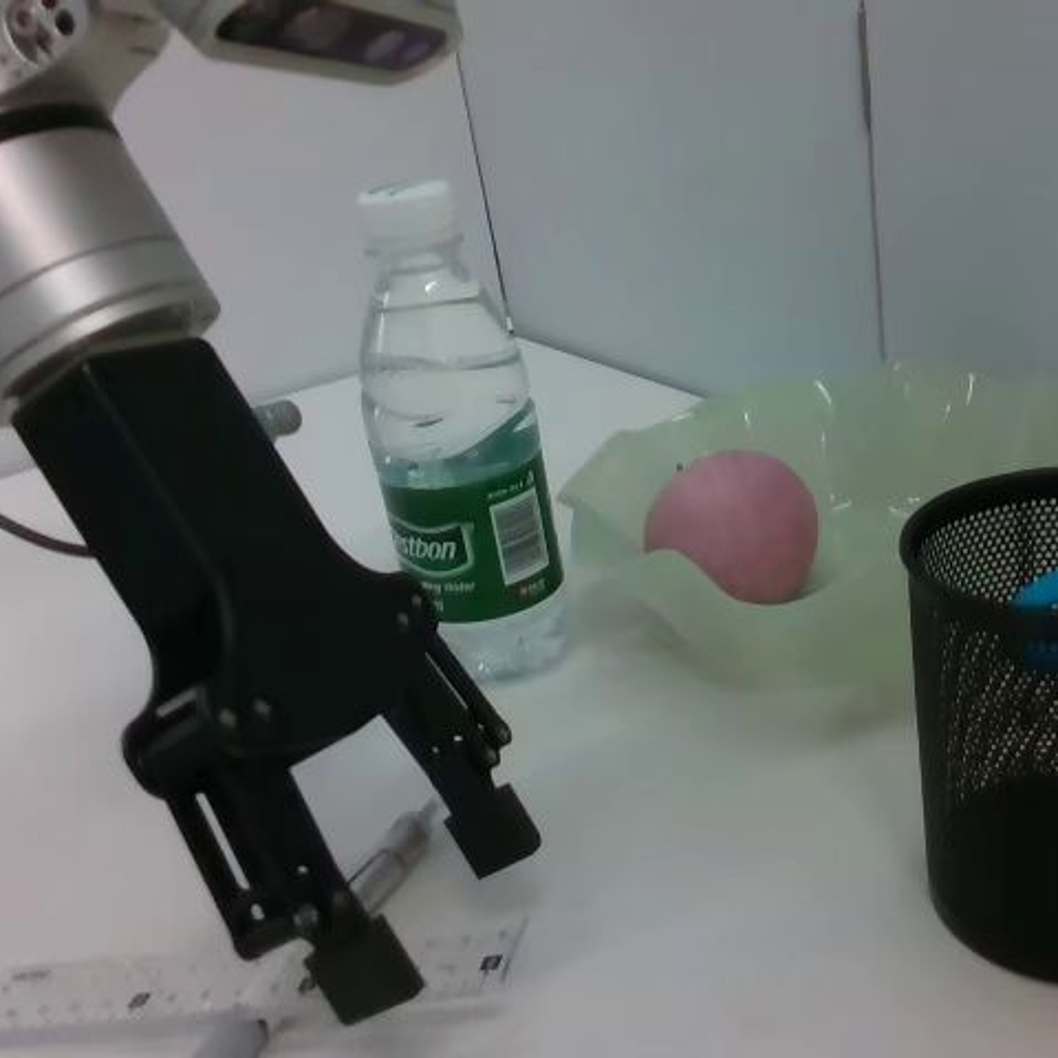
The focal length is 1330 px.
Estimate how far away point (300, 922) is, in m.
0.29
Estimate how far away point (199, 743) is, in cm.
28.4
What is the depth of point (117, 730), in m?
0.51
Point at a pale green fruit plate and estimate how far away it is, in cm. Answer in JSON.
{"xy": [849, 530], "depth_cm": 56.6}
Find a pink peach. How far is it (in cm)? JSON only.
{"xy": [730, 525], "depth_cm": 48.9}
